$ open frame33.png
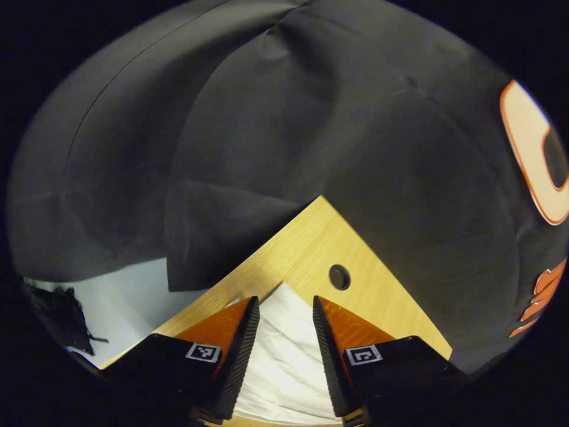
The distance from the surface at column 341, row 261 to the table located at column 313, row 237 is 0.076 m.
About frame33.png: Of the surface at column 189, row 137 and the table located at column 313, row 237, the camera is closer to the surface at column 189, row 137.
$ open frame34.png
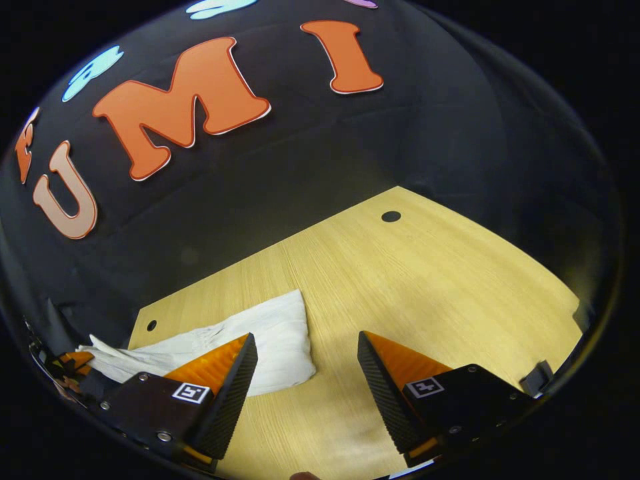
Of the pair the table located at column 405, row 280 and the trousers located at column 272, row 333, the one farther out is the table.
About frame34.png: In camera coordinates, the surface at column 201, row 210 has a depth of 0.480 m.
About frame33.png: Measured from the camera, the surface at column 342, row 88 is 0.218 m away.
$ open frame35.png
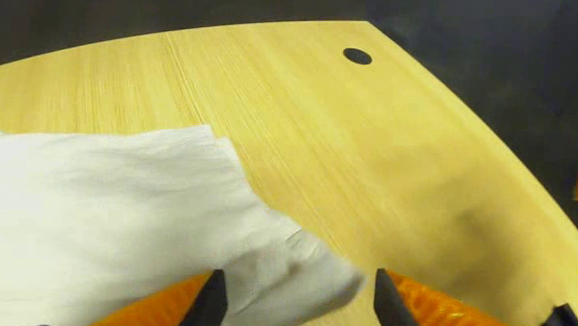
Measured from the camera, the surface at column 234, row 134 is 0.418 m away.
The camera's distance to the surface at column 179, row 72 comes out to 0.469 m.
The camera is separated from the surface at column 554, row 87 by 0.506 m.
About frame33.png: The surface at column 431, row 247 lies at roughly 0.303 m from the camera.
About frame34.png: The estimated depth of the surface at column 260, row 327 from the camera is 0.360 m.
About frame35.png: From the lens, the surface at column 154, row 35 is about 0.506 m away.
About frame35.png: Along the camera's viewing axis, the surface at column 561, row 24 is 0.412 m out.
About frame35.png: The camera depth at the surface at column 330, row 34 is 0.635 m.
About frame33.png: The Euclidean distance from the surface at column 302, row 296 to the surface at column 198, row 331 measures 0.192 m.
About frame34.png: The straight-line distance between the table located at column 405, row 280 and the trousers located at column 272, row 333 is 0.275 m.
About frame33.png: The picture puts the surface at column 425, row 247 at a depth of 0.313 m.
